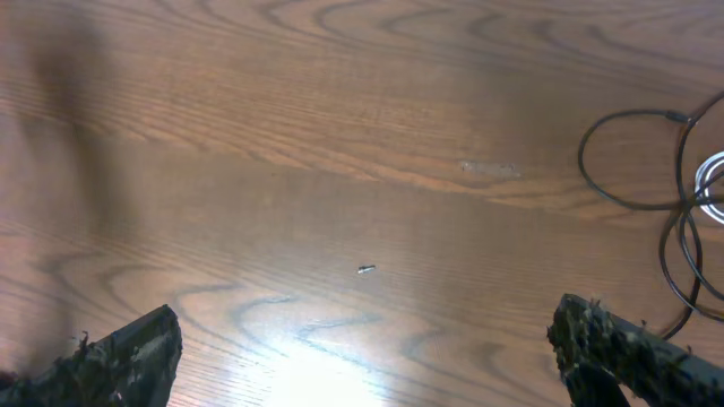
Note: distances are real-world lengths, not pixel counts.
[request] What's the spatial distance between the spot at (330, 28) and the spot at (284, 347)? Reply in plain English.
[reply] Looks like 47.6 centimetres.
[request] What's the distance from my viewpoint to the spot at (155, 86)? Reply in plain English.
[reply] Depth: 58.5 centimetres.
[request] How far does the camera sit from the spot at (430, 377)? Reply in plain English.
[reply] Somewhere near 46.5 centimetres.
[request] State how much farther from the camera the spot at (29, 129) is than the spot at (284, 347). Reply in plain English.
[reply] My estimate is 10.4 centimetres.
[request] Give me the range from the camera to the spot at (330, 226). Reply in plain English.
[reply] The depth is 51.4 centimetres.
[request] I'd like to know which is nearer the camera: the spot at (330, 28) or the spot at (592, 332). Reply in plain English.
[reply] Going with the spot at (592, 332).
